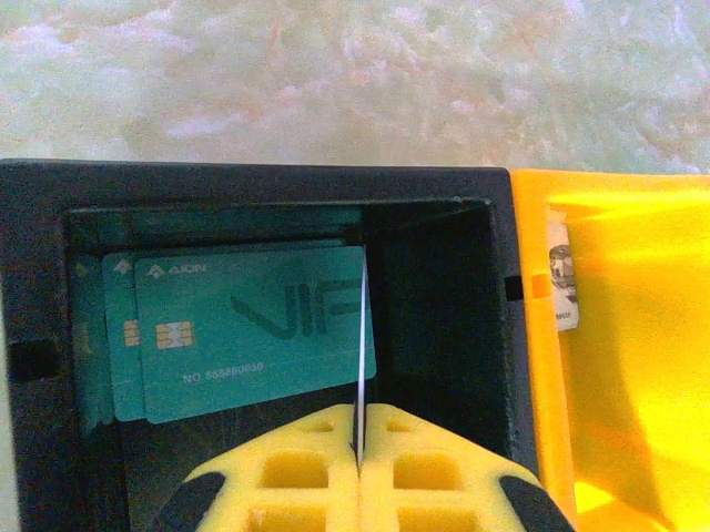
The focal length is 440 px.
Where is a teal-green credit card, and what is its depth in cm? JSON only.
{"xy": [242, 327], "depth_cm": 15.6}
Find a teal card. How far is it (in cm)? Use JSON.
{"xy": [119, 279], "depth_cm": 13.9}
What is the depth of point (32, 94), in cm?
14.1
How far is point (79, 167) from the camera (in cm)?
7.8
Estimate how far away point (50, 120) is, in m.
0.14
